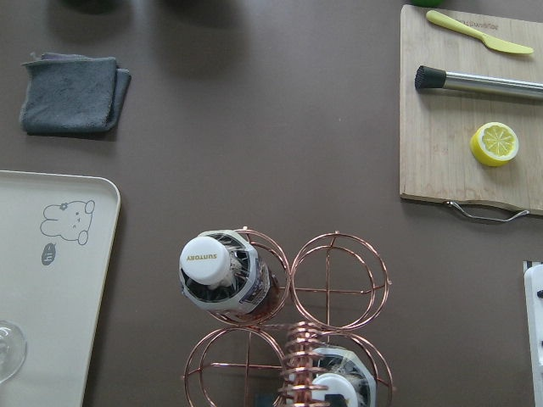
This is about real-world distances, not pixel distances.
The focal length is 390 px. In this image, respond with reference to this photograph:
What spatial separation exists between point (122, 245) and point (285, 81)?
330 mm

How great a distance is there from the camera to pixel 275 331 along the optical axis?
0.479 m

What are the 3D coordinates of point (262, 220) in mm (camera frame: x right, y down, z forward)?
(-12, 20, 523)

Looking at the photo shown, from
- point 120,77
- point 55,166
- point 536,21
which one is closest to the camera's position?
point 55,166

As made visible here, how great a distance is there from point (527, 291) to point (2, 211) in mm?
684

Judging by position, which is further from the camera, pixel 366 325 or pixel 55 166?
pixel 55 166

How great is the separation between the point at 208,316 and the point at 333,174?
0.252m

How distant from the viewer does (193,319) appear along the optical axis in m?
0.479

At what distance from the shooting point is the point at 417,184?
21.08 inches

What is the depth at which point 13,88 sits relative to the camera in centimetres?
56.5

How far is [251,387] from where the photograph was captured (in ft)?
1.506

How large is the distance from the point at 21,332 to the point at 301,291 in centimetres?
33.6

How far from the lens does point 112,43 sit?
598mm

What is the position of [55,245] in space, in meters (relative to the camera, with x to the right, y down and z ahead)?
(-0.273, 0.050, 0.497)

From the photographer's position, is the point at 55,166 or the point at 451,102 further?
the point at 451,102

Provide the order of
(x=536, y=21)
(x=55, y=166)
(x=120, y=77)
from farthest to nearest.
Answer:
(x=536, y=21) > (x=120, y=77) > (x=55, y=166)

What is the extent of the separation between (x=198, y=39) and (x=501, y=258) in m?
0.538

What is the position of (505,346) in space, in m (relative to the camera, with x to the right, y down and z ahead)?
(0.290, 0.175, 0.489)

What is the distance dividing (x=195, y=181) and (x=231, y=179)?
0.158 feet

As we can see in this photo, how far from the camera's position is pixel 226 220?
1.707 ft

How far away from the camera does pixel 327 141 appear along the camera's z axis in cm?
56.6

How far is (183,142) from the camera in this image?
55.3cm
